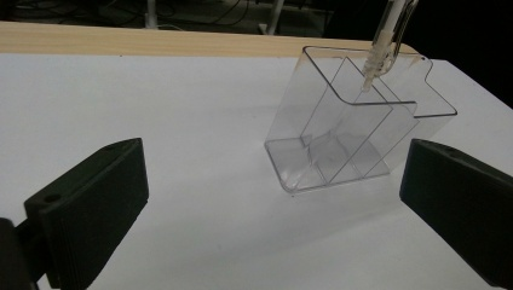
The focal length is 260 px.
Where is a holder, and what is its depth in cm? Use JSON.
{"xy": [343, 131], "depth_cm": 17.0}
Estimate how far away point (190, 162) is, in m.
0.221
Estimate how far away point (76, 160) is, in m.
0.197
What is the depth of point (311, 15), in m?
2.151
